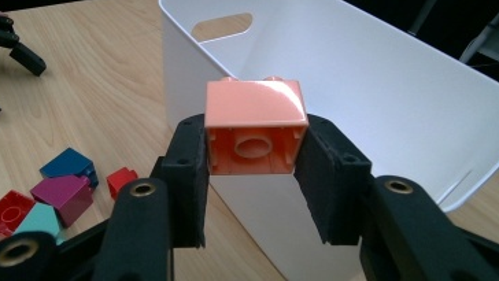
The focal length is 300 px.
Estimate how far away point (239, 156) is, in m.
0.097
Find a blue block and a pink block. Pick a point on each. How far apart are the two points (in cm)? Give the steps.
Blue block: pixel (70, 163), depth ≈ 25.6 cm
Pink block: pixel (65, 192), depth ≈ 23.6 cm
Gap in the image plane ≈ 2.1 cm
Depth gap = 25.6 - 23.6 = 2.0 cm
Straight-line distance = √(gap in the image plane² + depth gap²) = √(2.1² + 2.0²) = 2.9 cm
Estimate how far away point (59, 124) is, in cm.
32.5
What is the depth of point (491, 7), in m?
1.622
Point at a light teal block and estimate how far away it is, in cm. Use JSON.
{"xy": [40, 221], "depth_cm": 21.7}
